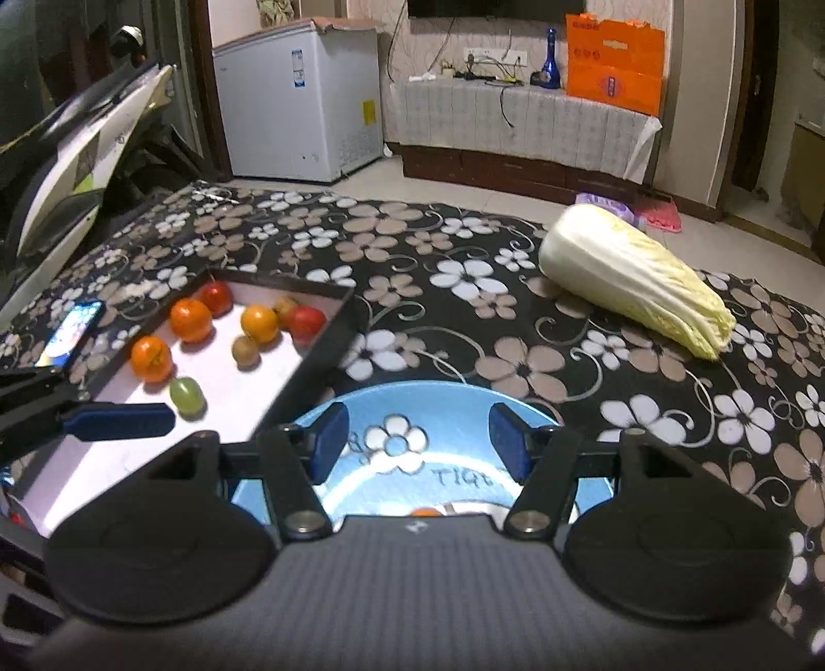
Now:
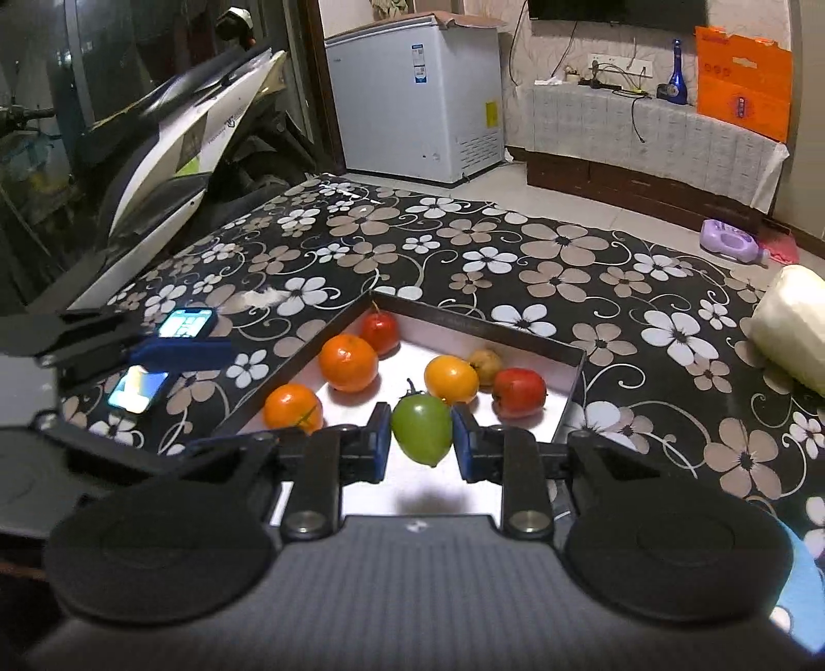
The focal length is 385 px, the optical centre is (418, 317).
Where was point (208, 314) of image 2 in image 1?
[98, 305]
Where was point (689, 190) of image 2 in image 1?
[560, 168]
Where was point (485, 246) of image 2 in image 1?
[314, 227]
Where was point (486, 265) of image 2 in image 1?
[311, 242]
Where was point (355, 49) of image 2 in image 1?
[240, 58]
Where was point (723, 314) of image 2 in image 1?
[523, 258]
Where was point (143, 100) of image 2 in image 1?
[43, 123]
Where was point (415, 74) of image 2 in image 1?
[294, 79]
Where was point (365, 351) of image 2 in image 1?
[200, 309]
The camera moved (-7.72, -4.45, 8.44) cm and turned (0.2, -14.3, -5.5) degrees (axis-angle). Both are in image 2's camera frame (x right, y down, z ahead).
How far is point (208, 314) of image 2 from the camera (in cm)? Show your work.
Match in image 1: (98, 305)
Lens distortion: too large to triangulate
Estimated depth: about 36.4 cm
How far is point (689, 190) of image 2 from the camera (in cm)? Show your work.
Match in image 1: (560, 168)
Lens distortion: too large to triangulate
Estimated depth: about 122.1 cm
